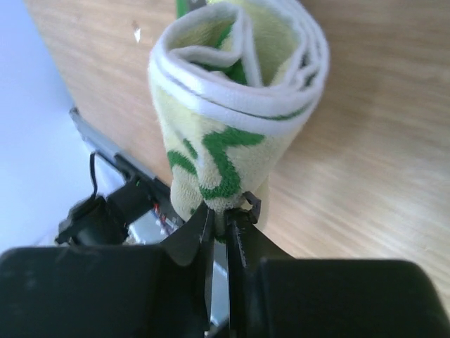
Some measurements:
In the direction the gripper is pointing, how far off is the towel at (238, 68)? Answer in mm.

26

